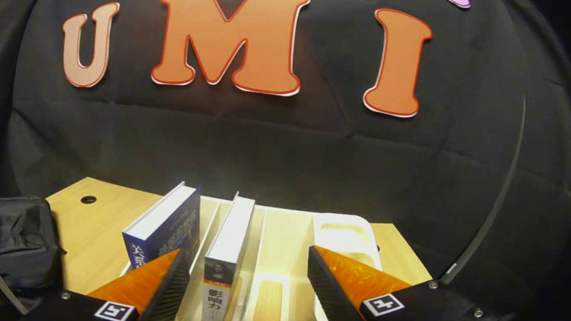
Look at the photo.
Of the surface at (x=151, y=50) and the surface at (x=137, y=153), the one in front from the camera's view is the surface at (x=151, y=50).
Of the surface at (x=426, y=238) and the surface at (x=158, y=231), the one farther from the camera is the surface at (x=426, y=238).
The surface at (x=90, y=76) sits 44.8 cm from the camera.
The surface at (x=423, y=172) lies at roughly 55.6 cm from the camera.
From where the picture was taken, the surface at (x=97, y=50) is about 41.5 cm away.
